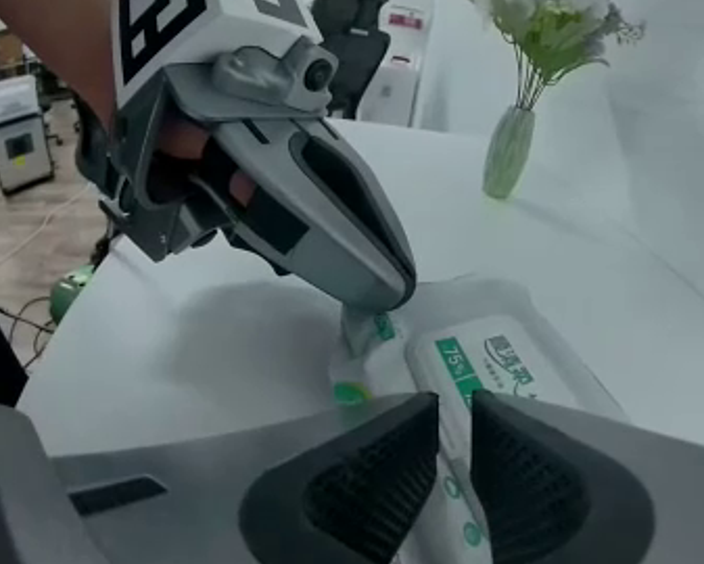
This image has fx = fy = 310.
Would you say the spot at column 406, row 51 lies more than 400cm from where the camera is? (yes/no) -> no
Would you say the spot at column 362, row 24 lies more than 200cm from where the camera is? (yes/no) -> no
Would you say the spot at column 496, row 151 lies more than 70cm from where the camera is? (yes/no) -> no
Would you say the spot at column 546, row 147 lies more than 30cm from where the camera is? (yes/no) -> yes
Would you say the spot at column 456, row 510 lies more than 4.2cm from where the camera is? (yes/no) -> yes
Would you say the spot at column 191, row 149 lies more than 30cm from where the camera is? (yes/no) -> no
